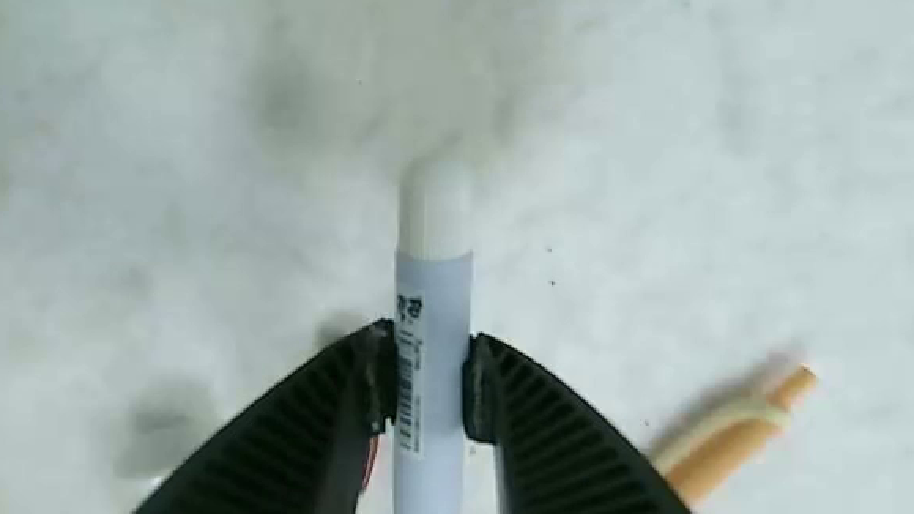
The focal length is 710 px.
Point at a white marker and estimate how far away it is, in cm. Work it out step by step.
Position in the image: (432, 256)
Edges: (399, 386), (461, 387)
Apparent span = sqrt((461 - 399)^2 + (387 - 386)^2) = 62 px
Physical span ≈ 1.1 cm
Distance = focal length * physical span / apparent span = 710 * 1.1 / 62 = 12.6 cm
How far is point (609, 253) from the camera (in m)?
0.181
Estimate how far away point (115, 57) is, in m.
0.149
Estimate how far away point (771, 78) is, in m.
0.169
